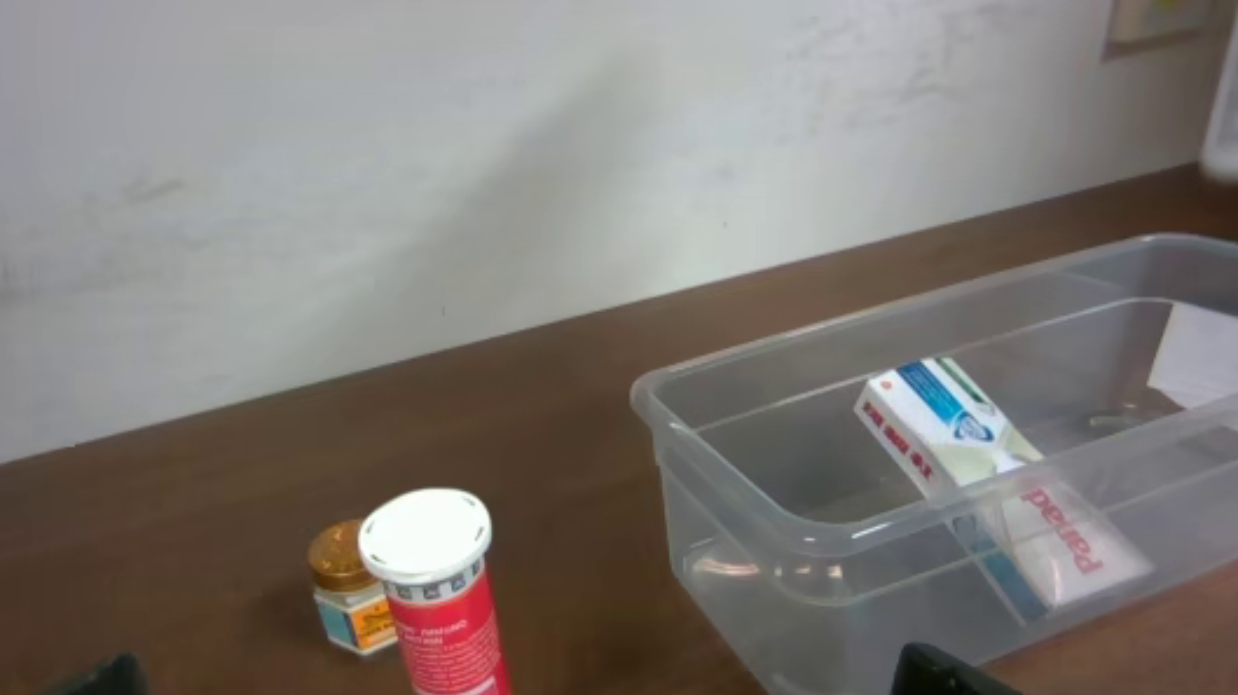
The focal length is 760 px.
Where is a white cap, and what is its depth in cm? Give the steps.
Position in the image: (427, 532)
Endpoints: (360, 552), (490, 520)
Span in the image = sqrt((490 - 360)**2 + (552 - 520)**2) = 134 px
Physical span ~ 3.2 cm
Distance from the camera = focal length * physical span / span in the image = 760 * 3.2 / 134 = 18.1 cm
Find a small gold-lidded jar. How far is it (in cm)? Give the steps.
Position in the image: (349, 593)
Endpoints: (327, 530), (368, 654)
Span in the image = sqrt((368 - 327)**2 + (654 - 530)**2) = 131 px
Physical span ~ 6.0 cm
Distance from the camera = focal length * physical span / span in the image = 760 * 6.0 / 131 = 34.8 cm
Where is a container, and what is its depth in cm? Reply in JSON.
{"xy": [1110, 338], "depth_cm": 40.6}
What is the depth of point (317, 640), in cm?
36.3
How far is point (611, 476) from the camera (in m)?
0.448
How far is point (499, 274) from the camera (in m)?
0.635
